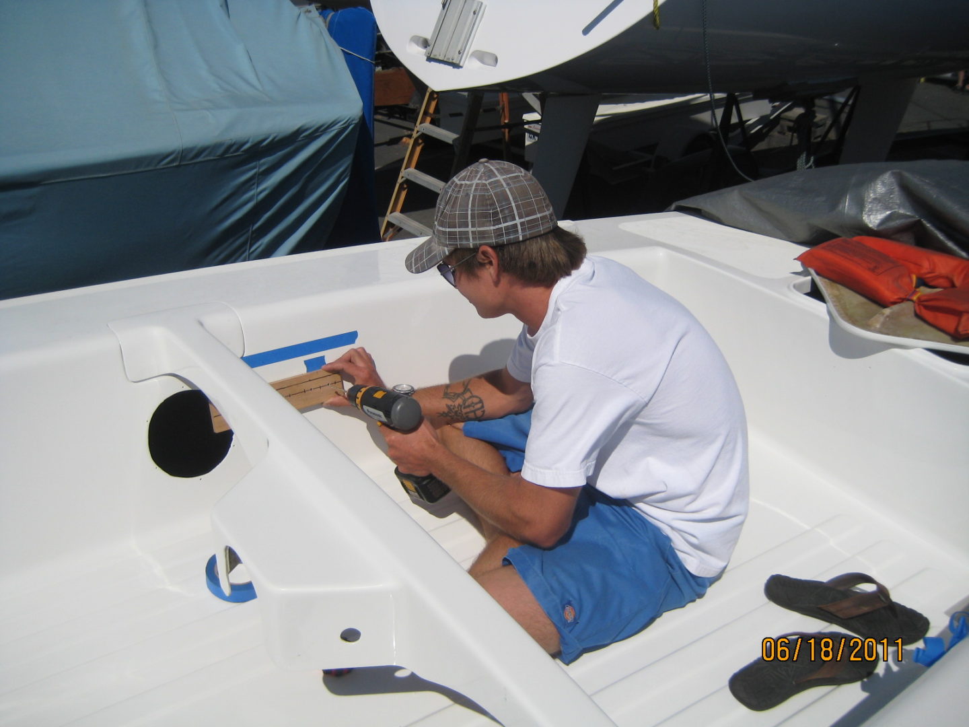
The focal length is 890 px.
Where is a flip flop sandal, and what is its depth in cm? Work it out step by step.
Pixel: (849, 606)
Opposite edges: (766, 583), (926, 627)
Size in pixels = √((926 - 766)² + (627 - 583)²) = 166 px
Actual size ≈ 28.7 cm
Distance = focal length × actual size / size in pixels = 890 × 28.7 / 166 = 153.9 cm
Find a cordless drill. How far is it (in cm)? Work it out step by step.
Pixel: (398, 420)
Opposite edges: (373, 386), (436, 501)
Size in pixels = √((436 - 373)² + (501 - 386)²) = 131 px
Actual size ≈ 23.3 cm
Distance = focal length × actual size / size in pixels = 890 × 23.3 / 131 = 158.3 cm
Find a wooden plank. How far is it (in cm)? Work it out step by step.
Pixel: (295, 394)
Opposite edges: (212, 420), (342, 379)
Size in pixels = √((342 - 212)² + (420 - 379)²) = 136 px
Actual size ≈ 27.1 cm
Distance = focal length × actual size / size in pixels = 890 × 27.1 / 136 = 177.3 cm
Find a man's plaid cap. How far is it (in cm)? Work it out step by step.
Pixel: (484, 211)
Opposite edges: (404, 262), (540, 186)
Size in pixels = √((540 - 404)² + (262 - 186)²) = 156 px
Actual size ≈ 24.7 cm
Distance = focal length × actual size / size in pixels = 890 × 24.7 / 156 = 140.9 cm
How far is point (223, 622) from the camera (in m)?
1.552
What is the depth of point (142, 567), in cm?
166.0
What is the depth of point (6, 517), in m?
1.547
